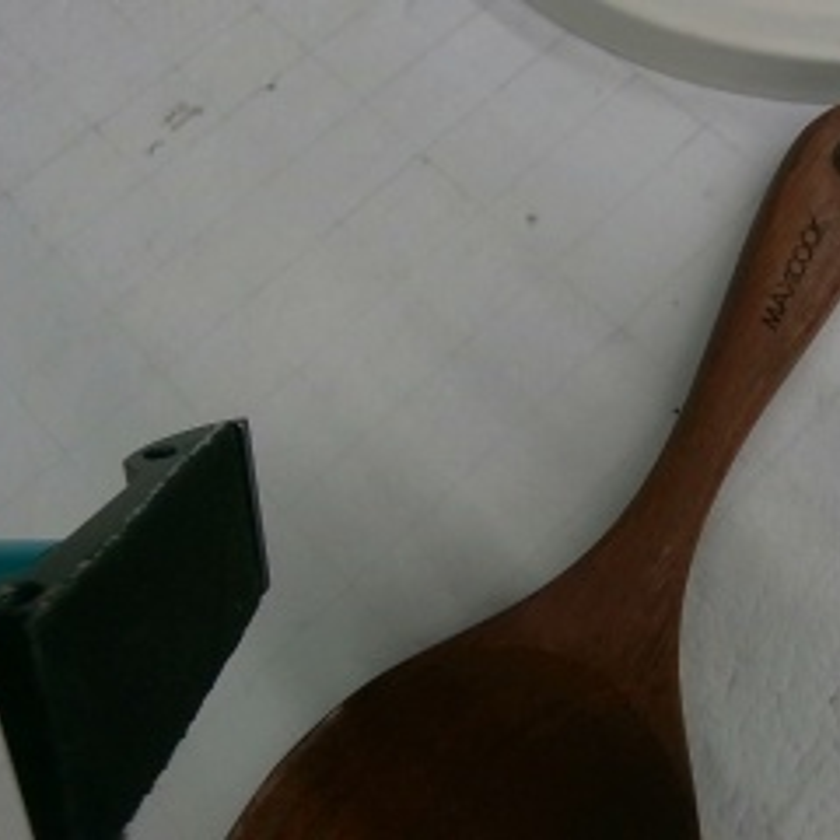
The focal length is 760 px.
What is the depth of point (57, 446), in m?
0.144
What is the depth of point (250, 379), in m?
0.147
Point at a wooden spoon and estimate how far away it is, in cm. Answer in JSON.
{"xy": [512, 740], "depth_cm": 11.7}
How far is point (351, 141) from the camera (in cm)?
16.2
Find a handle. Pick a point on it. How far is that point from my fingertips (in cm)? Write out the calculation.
Where the fingertips would meet: pixel (584, 463), depth ≈ 11.2 cm
Handle: pixel (838, 187), depth ≈ 14.4 cm
Ahead = object depth − fingertip depth = 14.4 − 11.2 = 3.2 cm
Right of the fingertips ≈ 5.1 cm
Down from the fingertips ≈ -5.0 cm
Total distance = √(ahead² + right² + down²) = √(3.2² + 5.1² + (-5.0)²) = 7.8 cm
